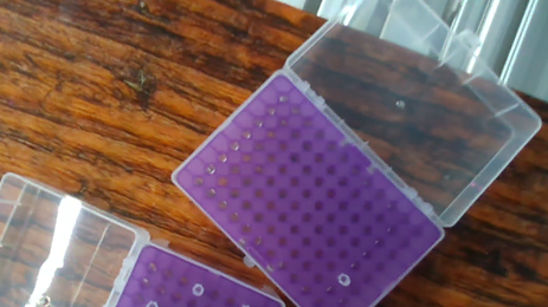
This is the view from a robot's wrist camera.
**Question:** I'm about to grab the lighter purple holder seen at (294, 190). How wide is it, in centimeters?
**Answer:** 8.2 centimeters

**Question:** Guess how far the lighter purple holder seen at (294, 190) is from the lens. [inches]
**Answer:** 10.9 inches

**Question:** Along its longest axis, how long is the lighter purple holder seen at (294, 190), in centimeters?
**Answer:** 12.2 centimeters

